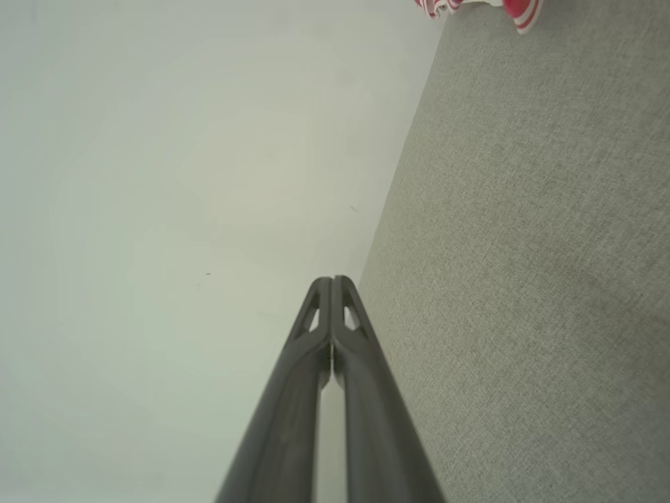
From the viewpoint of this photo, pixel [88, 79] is 473 millimeters away.
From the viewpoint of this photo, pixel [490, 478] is 172 millimeters away.
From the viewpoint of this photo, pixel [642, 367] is 119 millimeters away.
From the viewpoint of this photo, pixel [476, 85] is 280 millimeters away.
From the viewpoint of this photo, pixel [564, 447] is 139 millimeters away.
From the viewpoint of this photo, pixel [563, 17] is 196 millimeters away.
